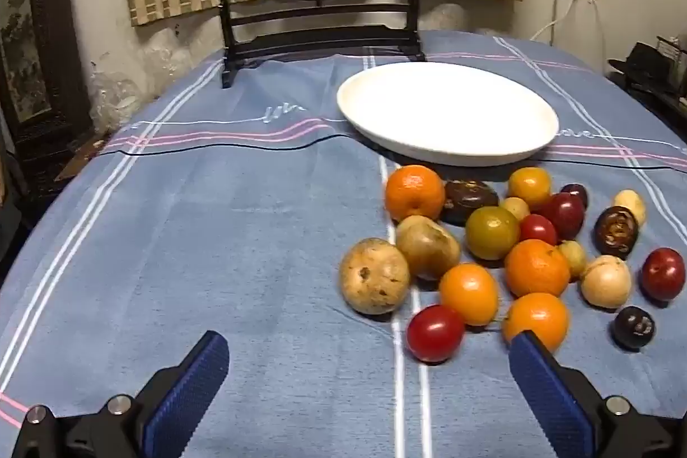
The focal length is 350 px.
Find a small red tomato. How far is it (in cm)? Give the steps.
Pixel: (434, 332)
Edge pixels: (421, 360), (447, 306)
Apparent span = √((447 − 421)² + (360 − 306)²) = 60 px
True span ≈ 3.2 cm
Depth = focal length × true span ÷ apparent span = 350 × 3.2 ÷ 60 = 18.7 cm
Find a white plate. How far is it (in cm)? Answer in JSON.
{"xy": [431, 112], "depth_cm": 39.2}
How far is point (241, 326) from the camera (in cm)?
19.8
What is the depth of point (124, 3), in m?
0.89
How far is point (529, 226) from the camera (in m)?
0.23
